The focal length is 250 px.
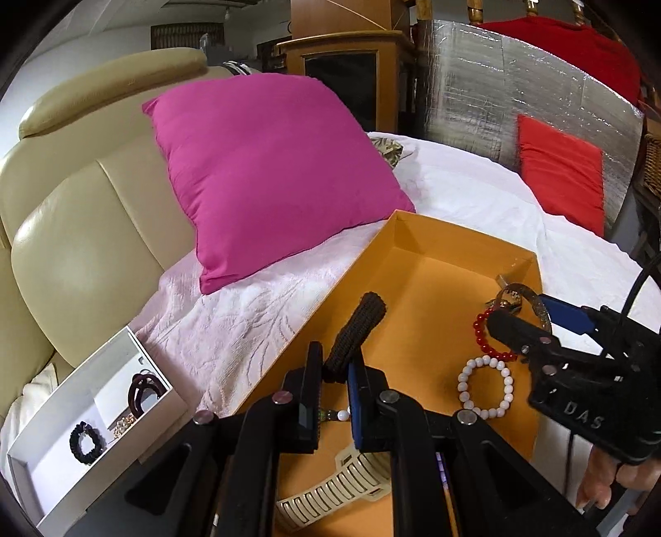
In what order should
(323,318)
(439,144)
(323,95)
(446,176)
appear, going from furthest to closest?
(439,144)
(446,176)
(323,95)
(323,318)

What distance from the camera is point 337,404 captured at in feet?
0.660

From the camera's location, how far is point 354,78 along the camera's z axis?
0.657 metres

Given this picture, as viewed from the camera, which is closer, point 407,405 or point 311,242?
point 407,405

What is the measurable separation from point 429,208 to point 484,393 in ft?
1.347

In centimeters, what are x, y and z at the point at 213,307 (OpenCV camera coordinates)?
(-14.7, 3.1, 29.8)

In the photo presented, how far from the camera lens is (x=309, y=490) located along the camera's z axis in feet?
0.417

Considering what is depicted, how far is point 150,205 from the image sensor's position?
0.296 metres

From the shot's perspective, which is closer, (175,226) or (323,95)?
(175,226)

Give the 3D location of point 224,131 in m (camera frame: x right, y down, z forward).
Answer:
(-0.139, -0.201, 0.272)

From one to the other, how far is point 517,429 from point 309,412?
213 millimetres

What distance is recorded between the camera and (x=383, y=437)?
0.065 m

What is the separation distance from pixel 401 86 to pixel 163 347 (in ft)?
3.543

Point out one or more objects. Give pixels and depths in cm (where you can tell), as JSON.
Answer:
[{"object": "white divided box", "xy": [53, 466]}, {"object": "orange box", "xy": [412, 255], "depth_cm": 33.9}, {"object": "pink cushion", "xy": [264, 173], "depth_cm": 28.8}, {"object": "cream strap", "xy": [338, 483], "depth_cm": 11.7}, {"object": "black braided bracelet", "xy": [85, 444]}, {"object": "dark brown braided bracelet", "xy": [355, 331]}]

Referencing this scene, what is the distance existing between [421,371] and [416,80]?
3.360 ft

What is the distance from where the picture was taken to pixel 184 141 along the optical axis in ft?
0.864

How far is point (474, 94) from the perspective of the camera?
646mm

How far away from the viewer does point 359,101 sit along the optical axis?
0.715 meters
